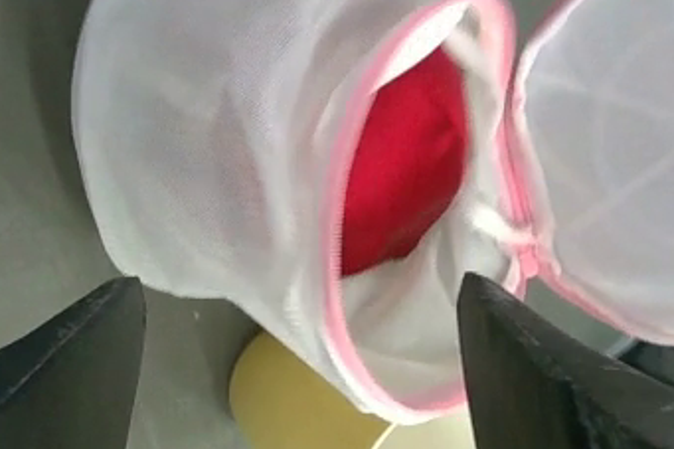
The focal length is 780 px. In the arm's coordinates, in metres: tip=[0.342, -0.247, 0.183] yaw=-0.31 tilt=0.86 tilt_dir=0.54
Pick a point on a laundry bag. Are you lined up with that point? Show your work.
Laundry bag: at (285, 78)
Spot straight below the gripper: (20, 156)
Offset right in the picture ≈ 0.053 m
Offset up in the picture ≈ 0.032 m
Picture right, in the arm's axes = (cos(yaw), sin(yaw)) = (cos(-0.31), sin(-0.31)) = (0.952, -0.305)
Picture up, in the arm's axes = (-sin(yaw), cos(yaw)) = (0.305, 0.952)
Move = offset right × picture right + offset up × picture up = 0.053 × (0.952, -0.305) + 0.032 × (0.305, 0.952) = (0.060, 0.014) m
New position = tip + move = (0.342, -0.247) + (0.060, 0.014) = (0.402, -0.233) m
Distance to move = √(0.060² + 0.014²) = 0.062 m
Lined up (within 0.02 m)? 0.062 ≥ 0.02, so no
